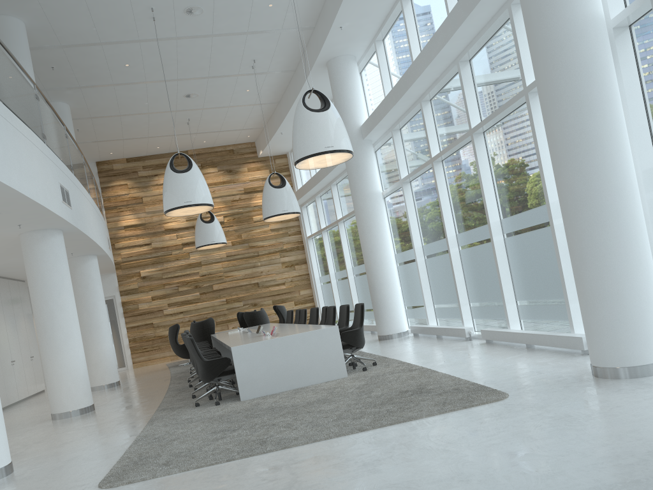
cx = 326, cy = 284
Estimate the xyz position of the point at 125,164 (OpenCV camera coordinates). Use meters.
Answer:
(-6.46, -3.86, 18.22)

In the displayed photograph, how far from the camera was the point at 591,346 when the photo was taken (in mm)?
5154

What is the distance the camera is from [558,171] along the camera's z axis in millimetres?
5161

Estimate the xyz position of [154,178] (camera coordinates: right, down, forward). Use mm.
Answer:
(-5590, -3442, 18395)

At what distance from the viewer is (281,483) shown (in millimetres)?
3817

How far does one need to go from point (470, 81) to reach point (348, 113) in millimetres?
4115

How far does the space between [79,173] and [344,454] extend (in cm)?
940

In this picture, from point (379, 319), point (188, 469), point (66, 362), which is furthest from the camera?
point (379, 319)

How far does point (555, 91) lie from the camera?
5031 millimetres

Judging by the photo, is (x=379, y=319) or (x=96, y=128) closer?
(x=379, y=319)

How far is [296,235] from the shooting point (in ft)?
63.2

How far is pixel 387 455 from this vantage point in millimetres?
4010

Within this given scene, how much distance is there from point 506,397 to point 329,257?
12765 millimetres

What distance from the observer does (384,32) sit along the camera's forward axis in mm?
11185

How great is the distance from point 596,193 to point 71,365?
26.6 feet

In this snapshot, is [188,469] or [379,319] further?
[379,319]

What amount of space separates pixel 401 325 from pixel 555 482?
29.8ft

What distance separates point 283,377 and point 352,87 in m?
7.14

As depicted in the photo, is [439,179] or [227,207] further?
[227,207]

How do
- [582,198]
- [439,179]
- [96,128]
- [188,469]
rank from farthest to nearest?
[96,128]
[439,179]
[582,198]
[188,469]

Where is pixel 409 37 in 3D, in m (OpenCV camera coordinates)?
(1.45, -4.33, 9.94)

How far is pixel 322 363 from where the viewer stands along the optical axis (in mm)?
7787

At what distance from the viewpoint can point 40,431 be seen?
325 inches
